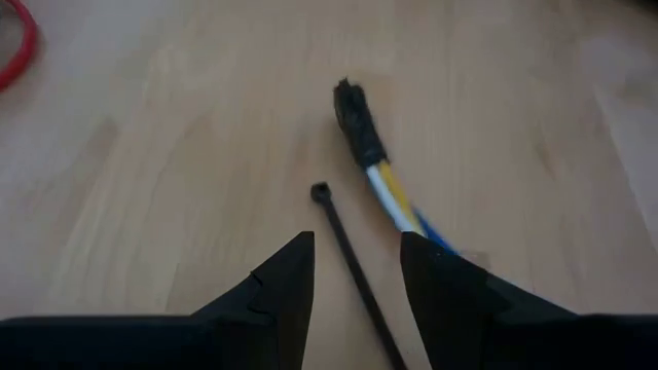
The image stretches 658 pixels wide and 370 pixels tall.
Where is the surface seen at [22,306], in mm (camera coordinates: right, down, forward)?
(-105, 41, 112)

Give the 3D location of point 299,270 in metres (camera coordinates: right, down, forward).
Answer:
(-0.007, 0.019, 0.077)

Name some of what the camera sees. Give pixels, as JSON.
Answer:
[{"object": "cables", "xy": [372, 154]}, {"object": "black zip tie", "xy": [344, 247]}]

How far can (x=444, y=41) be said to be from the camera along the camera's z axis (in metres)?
0.198

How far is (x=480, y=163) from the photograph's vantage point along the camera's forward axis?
0.161 m

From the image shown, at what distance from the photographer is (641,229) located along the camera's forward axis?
15.5cm

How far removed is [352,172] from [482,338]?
9.8 centimetres

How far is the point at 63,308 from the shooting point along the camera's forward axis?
0.114 m

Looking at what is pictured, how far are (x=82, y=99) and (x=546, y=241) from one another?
8.66 inches

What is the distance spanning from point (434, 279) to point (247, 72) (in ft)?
0.455

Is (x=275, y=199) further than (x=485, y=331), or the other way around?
(x=275, y=199)

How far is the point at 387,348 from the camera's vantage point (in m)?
0.119

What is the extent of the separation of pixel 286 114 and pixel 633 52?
231 millimetres

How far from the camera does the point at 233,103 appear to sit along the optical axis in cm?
16.0

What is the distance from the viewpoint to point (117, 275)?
12.0cm

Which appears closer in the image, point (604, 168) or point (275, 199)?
point (275, 199)

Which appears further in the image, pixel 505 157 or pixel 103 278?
pixel 505 157

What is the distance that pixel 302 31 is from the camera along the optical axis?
0.616ft
